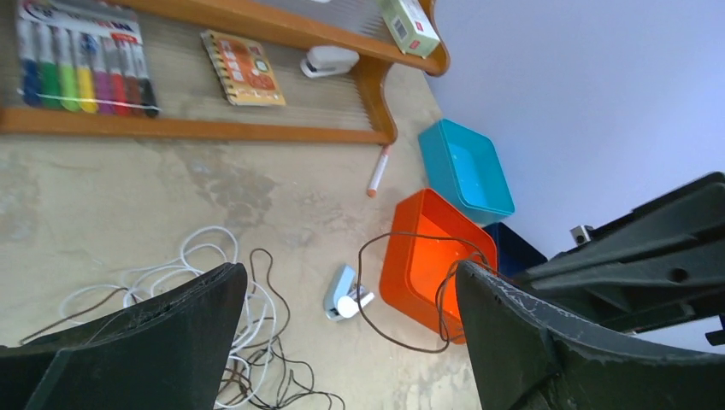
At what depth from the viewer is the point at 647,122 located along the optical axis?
2.007ft

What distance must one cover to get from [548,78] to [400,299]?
53.0 cm

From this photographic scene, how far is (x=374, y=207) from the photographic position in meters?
0.568

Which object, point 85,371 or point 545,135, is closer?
point 85,371

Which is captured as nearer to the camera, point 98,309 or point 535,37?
point 98,309

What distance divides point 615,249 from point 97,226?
15.73 inches

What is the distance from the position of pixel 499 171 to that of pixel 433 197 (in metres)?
0.268

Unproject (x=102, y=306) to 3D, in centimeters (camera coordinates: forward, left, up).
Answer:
(30.4, 22.3, -8.2)

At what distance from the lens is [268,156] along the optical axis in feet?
1.563

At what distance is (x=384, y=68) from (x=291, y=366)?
0.472 metres

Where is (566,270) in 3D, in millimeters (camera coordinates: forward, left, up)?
(210, -114, -36)

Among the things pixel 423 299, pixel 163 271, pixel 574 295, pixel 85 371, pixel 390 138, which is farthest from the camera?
pixel 390 138

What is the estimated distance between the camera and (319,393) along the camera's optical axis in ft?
1.295

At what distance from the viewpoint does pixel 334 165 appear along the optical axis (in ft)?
1.791

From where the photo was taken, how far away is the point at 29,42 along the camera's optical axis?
31.6 centimetres

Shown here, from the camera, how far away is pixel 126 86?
13.93 inches

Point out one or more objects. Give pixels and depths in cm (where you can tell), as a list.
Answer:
- dark brown cable (408, 237)
- pen (378, 171): 59.5 cm

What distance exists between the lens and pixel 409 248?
0.508 meters
